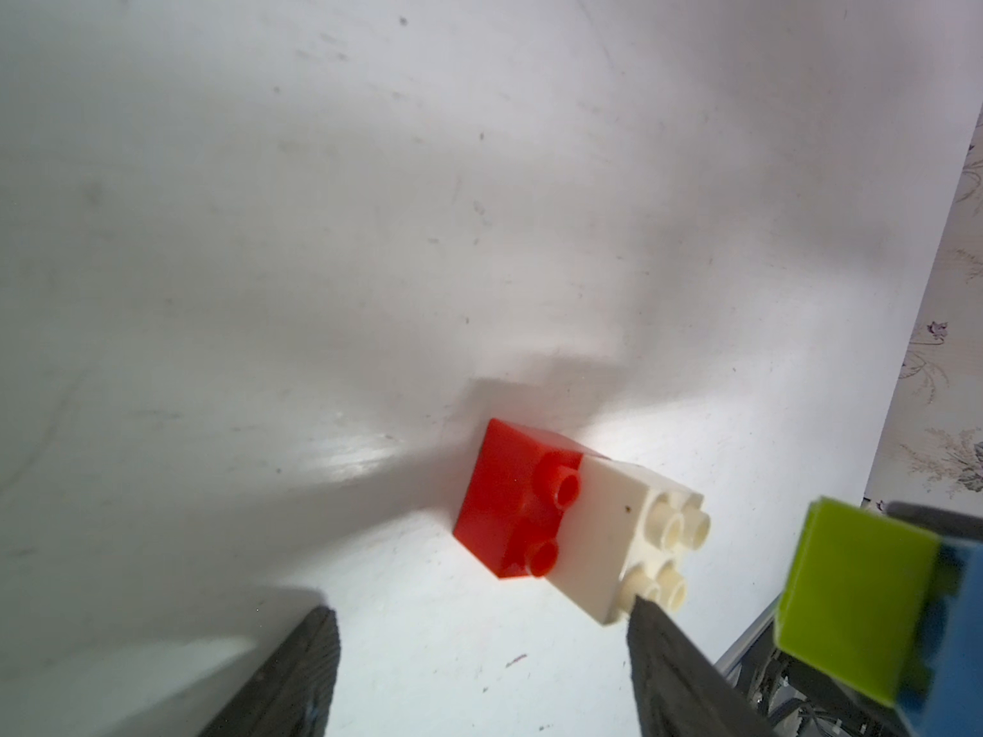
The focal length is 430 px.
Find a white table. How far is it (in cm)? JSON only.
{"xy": [175, 268], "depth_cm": 6.2}
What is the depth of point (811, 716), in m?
0.375
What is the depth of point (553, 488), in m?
0.098
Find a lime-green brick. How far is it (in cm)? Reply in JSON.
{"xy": [844, 602], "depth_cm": 8.5}
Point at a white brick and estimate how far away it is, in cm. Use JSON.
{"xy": [629, 534], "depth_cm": 9.5}
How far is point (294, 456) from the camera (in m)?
0.080
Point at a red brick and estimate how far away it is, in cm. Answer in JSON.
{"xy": [510, 499], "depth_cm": 10.2}
